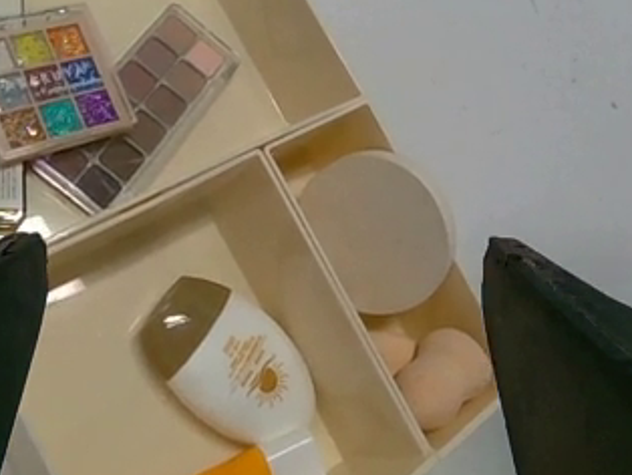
<question>The round cream puff @ [377, 230] closer than 90 cm to the lens?
A: No B: Yes</question>
<answer>B</answer>
<question>From where the camera sits, does the surface at [212, 35] lie nearer than the white bottle @ [228, 363]?
A: Yes B: No</question>
<answer>B</answer>
<question>Depth of the surface at [622, 296] from the viewer?
A: 30 cm B: 112 cm C: 16 cm D: 58 cm</question>
<answer>D</answer>
<question>The brownish palette @ [153, 89] is how far from the camera?
A: 42 cm B: 26 cm</question>
<answer>A</answer>
<question>Need depth of the multicoloured palette @ [37, 83] from the camera.
A: 71 cm B: 38 cm C: 251 cm D: 133 cm</question>
<answer>B</answer>
<question>What distance separates the surface at [401, 365] from the camera?
A: 9 cm B: 42 cm C: 19 cm</question>
<answer>B</answer>
